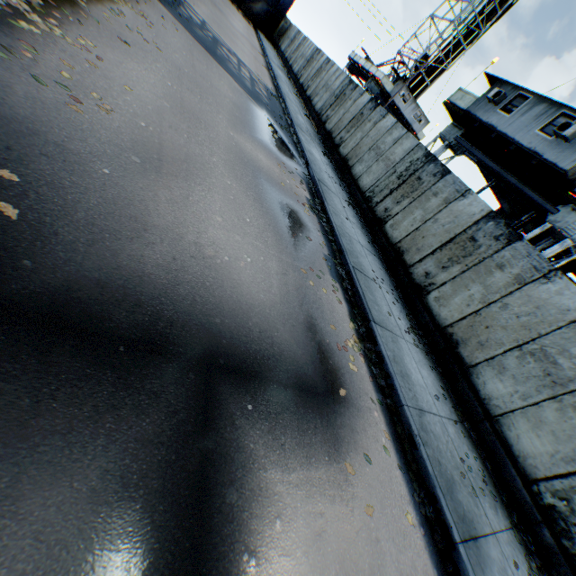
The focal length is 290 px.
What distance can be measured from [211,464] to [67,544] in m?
1.01

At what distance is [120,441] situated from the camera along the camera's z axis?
2.10 m

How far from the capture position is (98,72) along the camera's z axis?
481cm

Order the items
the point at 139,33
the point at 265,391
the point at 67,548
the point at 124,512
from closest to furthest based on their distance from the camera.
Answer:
the point at 67,548 < the point at 124,512 < the point at 265,391 < the point at 139,33

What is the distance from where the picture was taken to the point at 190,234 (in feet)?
13.2

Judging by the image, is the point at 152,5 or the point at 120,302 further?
the point at 152,5

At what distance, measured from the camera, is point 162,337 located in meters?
2.82

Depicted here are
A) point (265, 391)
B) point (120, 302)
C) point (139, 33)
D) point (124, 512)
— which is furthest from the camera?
point (139, 33)

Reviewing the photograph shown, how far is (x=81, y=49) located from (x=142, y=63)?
1715 mm

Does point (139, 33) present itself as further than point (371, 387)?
Yes

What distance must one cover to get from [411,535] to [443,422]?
109 inches

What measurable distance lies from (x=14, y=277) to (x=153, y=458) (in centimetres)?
176

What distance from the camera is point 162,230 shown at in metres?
3.69

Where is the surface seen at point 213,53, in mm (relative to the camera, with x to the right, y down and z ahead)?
(-3039, -9597, 11789)

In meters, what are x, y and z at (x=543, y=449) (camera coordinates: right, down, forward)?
(5.08, 3.22, 5.73)

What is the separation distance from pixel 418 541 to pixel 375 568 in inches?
41.1

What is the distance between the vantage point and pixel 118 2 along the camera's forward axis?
7.43 m

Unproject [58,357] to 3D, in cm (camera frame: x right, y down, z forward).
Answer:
(-170, 52, 213)

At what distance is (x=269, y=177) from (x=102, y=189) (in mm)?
5013

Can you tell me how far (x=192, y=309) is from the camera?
3.28 meters

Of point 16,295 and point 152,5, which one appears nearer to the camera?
point 16,295

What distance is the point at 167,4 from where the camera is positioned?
1119 cm

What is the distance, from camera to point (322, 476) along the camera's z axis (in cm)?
320
